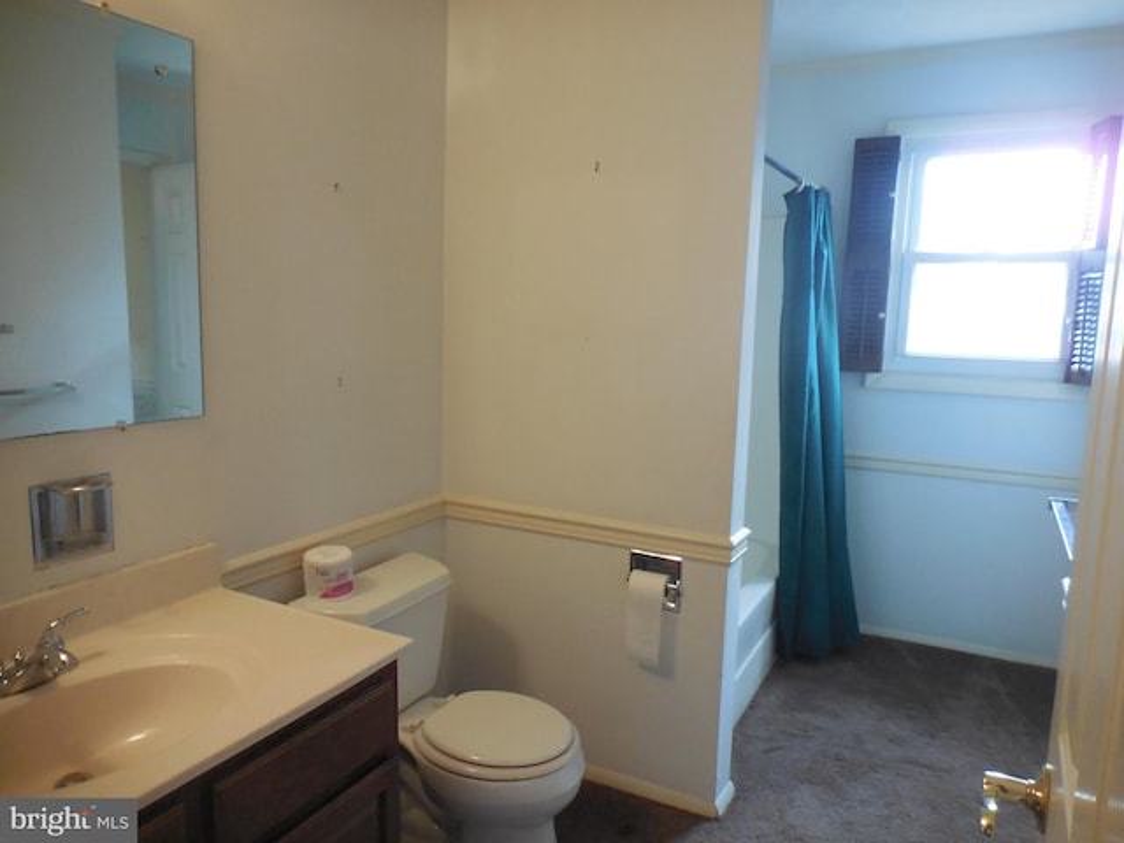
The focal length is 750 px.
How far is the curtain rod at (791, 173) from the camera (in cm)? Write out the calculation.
Endpoints: (764, 155), (810, 187)
True size ≈ 21.6 cm
Size in the image = √((810 - 764)² + (187 - 155)²) = 56 px
Depth = focal length × true size / size in the image = 750 × 21.6 / 56 = 289.3 cm
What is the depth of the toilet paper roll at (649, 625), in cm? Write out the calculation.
Endpoints: (648, 572), (640, 665)
True size ≈ 26.6 cm
Size in the image = √((648 - 640)² + (665 - 572)²) = 93 px
Depth = focal length × true size / size in the image = 750 × 26.6 / 93 = 214.5 cm
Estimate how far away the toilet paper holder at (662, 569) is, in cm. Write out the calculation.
Endpoints: (667, 554), (667, 611)
True size ≈ 16.1 cm
Size in the image = 611 - 554 = 57 px
Depth = focal length × true size / size in the image = 750 × 16.1 / 57 = 211.8 cm
